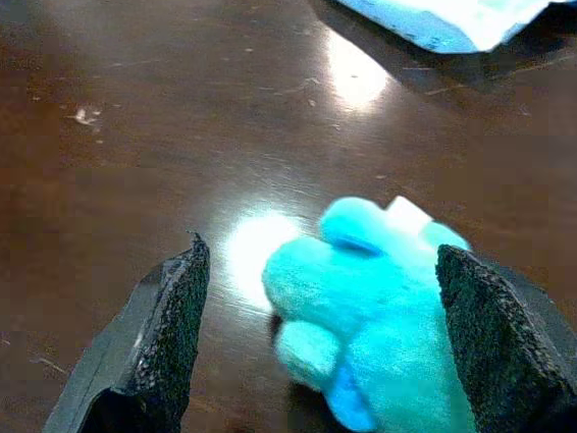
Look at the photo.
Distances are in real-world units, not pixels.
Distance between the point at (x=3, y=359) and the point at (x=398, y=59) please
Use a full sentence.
A straight line from the point at (x=3, y=359) to the point at (x=398, y=59) would be 24.8 cm long.
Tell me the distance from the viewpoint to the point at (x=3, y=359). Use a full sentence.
The point at (x=3, y=359) has a depth from the camera of 14.7 cm.
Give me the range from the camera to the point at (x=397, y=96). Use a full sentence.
In camera coordinates, the point at (x=397, y=96) has a depth of 23.1 cm.
